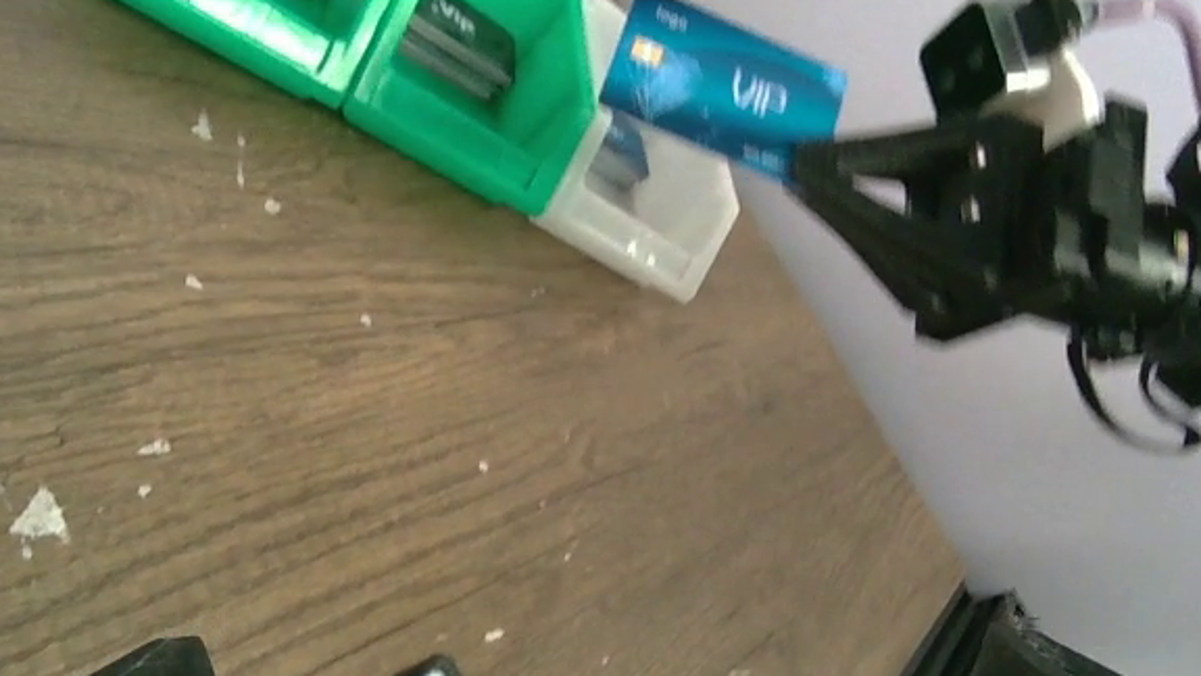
> What's the physical length of the blue card @ 699,76 in centimetres?
8.2 cm end to end.
> Give me the range from the camera to the green plastic two-compartment bin @ 509,147. Use centimetres.
The green plastic two-compartment bin @ 509,147 sits about 43.7 cm away.
> Between the blue card @ 699,76 and the white plastic bin @ 657,236, which is nearer the lens?
The blue card is the nearer one.
